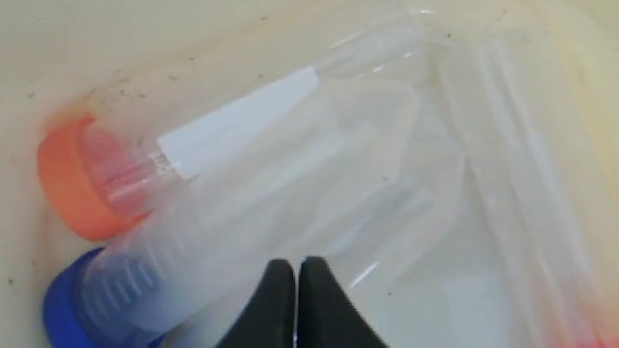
Operator: If the orange-red cap at (79, 202) were knocked straight sideways toward the farther of the photo's left and right edges, which edge would it head for, left or right?
Robot: Right.
Operator: Suppose the orange-red cap at (79, 202) and a cup placed at the exact middle of the image trade positions. Which way does the cup travel, right or left?
Robot: Left.
Operator: If you push the blue cap at (65, 331) toward the centre of the photo, on which side of it are you, right or left?
Robot: Left.
